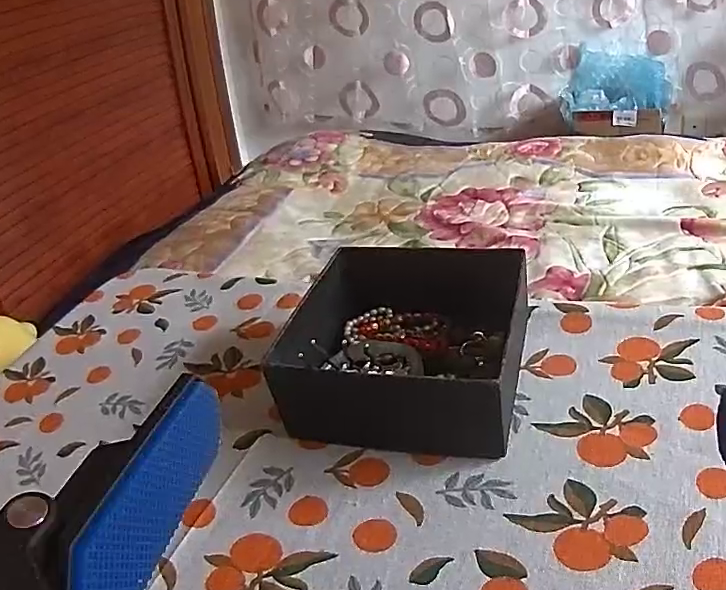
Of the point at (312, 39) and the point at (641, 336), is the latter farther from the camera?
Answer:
no
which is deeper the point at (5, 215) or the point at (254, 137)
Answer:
The point at (254, 137) is deeper.
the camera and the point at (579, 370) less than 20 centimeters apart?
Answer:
no
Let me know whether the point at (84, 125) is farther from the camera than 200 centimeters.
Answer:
no
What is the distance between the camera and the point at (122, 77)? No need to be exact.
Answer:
I'd say 118 centimeters.
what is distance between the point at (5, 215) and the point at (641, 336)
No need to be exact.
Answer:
100 centimeters
